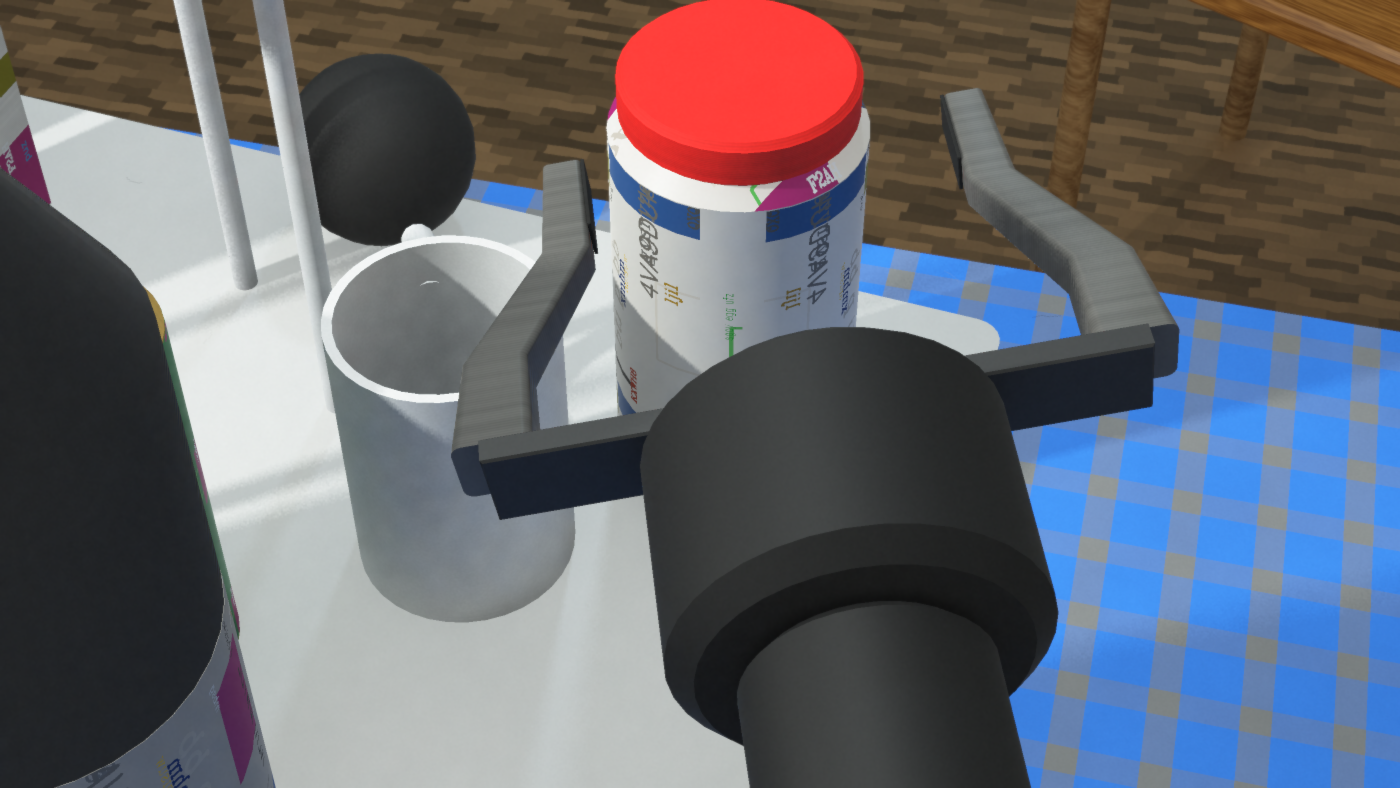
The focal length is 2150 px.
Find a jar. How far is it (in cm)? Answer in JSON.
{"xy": [731, 189], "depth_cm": 57.6}
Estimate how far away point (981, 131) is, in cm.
45.5
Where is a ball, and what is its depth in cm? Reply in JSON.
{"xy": [385, 147], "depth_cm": 71.6}
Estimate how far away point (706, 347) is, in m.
0.61
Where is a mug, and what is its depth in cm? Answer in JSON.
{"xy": [407, 438], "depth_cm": 59.0}
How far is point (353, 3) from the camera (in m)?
2.40
